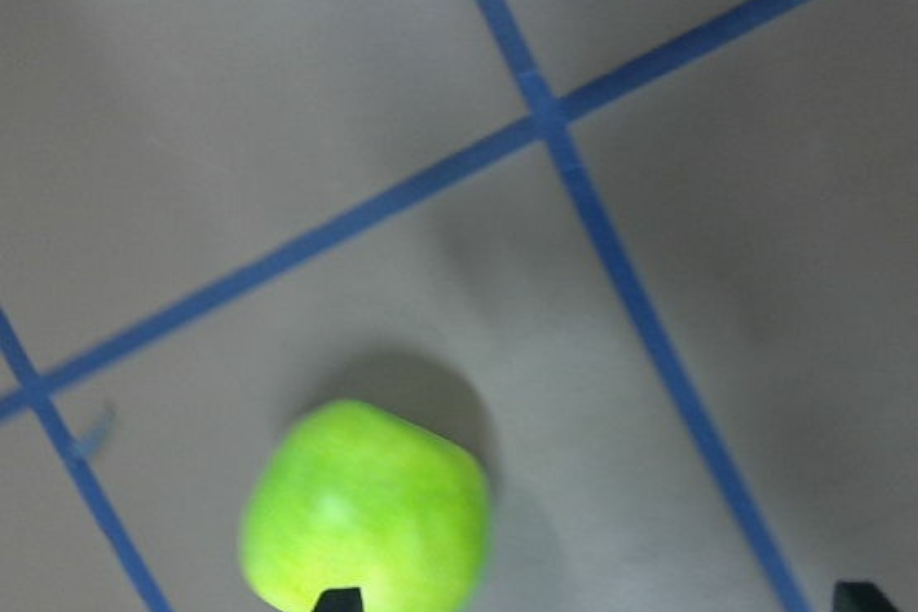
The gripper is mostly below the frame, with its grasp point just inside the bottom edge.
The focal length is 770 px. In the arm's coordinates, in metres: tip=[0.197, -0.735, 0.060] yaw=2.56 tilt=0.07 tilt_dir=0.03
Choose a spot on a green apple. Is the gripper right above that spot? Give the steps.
Green apple: at (366, 502)
Spot straight below the gripper: (588, 441)
Gap right in the picture ≈ -0.069 m
Gap up in the picture ≈ -0.007 m
Picture right, in the arm's axes = (cos(yaw), sin(yaw)) = (cos(2.56), sin(2.56)) = (-0.836, 0.549)
Picture up, in the arm's axes = (-sin(yaw), cos(yaw)) = (-0.549, -0.836)
Move = gap right × picture right + gap up × picture up = -0.069 × (-0.836, 0.549) + (-0.007) × (-0.549, -0.836) = (0.062, -0.032) m
Goal = tip + move = (0.197, -0.735) + (0.062, -0.032) = (0.259, -0.767) m
Length of the move = √(0.062² + (-0.032)²) = 0.070 m
Lined up (within 0.02 m)? 0.070 ≥ 0.02, so no
